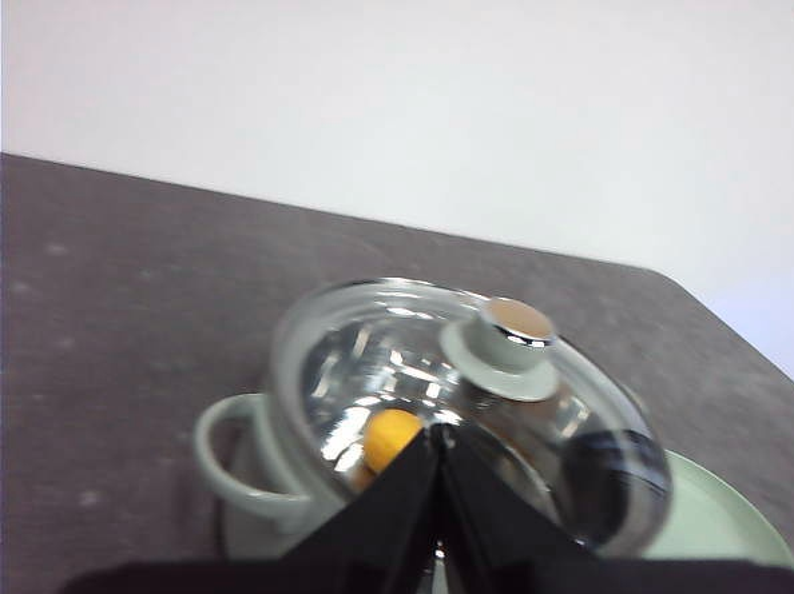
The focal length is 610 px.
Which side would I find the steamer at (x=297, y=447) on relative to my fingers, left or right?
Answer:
left
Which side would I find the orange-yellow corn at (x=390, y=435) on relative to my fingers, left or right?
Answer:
left
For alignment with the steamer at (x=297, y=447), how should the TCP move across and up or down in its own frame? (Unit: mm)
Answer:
left 64mm, then down 79mm
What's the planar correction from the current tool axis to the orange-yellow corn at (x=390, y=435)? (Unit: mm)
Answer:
left 28mm, then down 118mm
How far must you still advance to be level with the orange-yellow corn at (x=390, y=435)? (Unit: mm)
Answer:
199mm
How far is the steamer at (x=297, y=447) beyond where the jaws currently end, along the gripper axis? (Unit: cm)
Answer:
12.4cm
